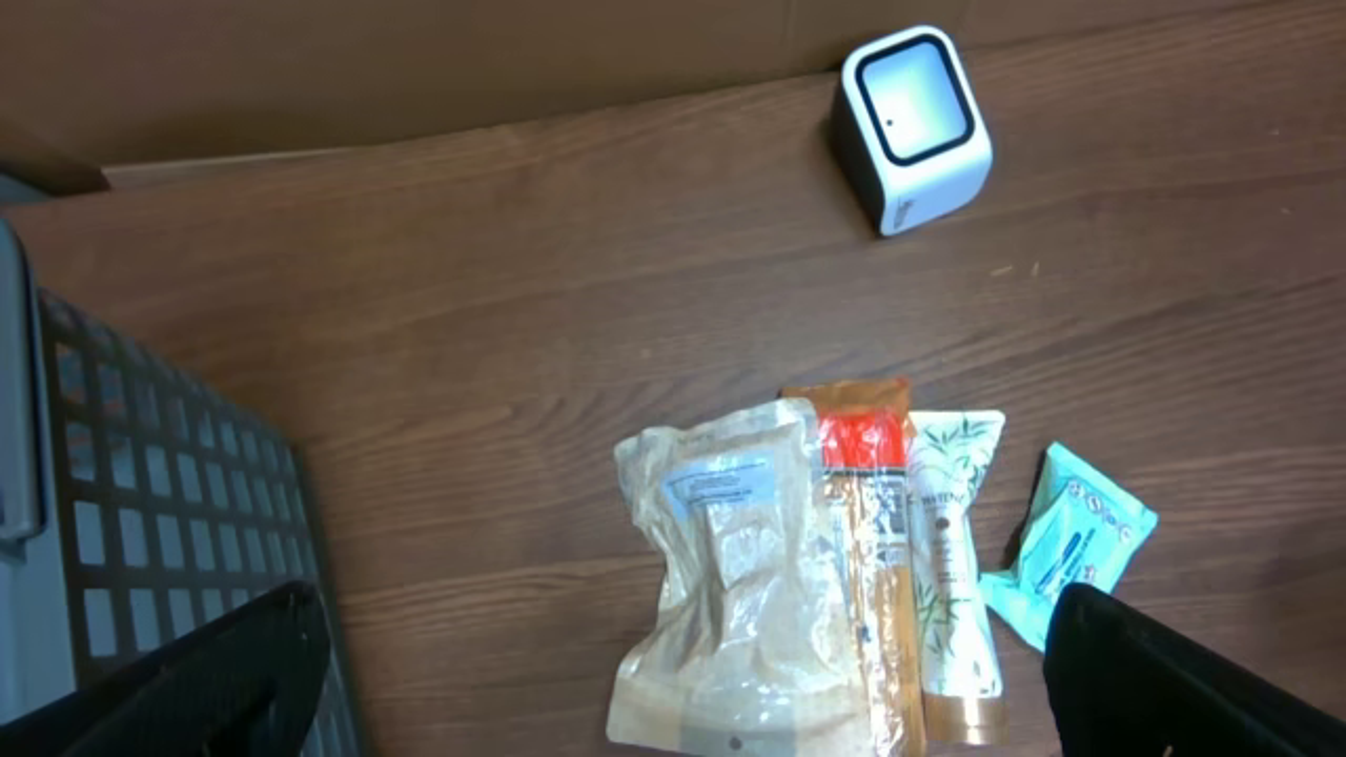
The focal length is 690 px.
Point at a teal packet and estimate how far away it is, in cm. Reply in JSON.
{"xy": [1090, 524], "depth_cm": 44.9}
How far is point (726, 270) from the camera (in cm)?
54.8
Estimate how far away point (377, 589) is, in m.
0.496
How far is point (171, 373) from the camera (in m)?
0.383
